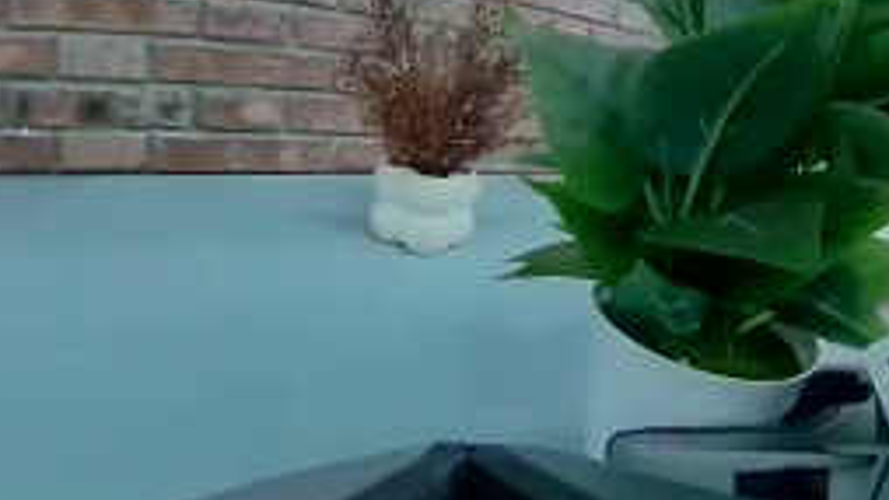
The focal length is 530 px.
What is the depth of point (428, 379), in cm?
31.1
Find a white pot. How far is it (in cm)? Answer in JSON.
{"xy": [421, 211], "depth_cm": 49.2}
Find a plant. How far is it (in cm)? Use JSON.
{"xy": [435, 92], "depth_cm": 45.5}
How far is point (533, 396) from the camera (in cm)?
30.7
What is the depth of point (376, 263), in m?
0.465
